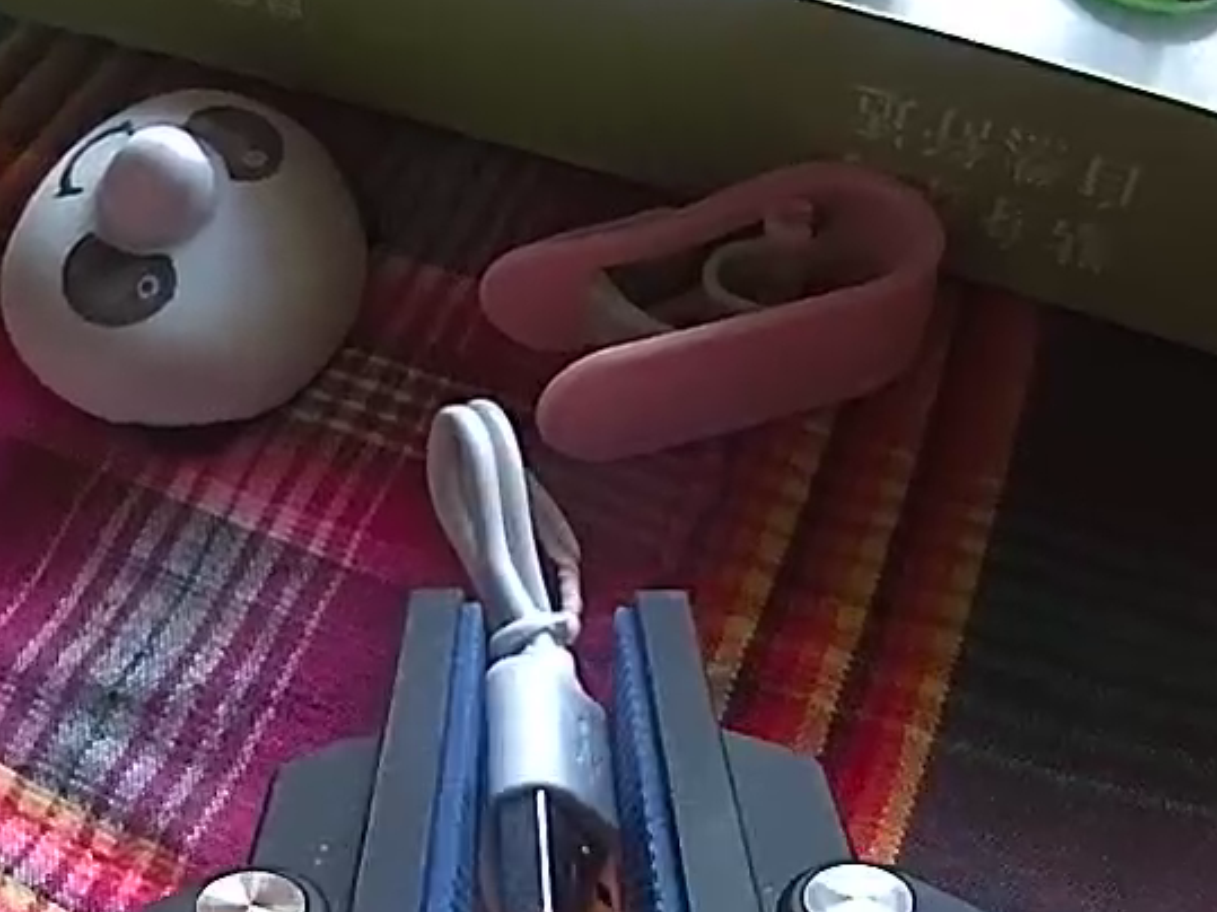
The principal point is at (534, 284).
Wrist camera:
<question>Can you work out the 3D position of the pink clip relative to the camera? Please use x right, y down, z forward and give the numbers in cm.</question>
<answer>(2.1, 0.1, 15.1)</answer>
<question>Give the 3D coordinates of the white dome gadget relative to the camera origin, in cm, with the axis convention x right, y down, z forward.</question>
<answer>(-3.9, -0.2, 15.2)</answer>
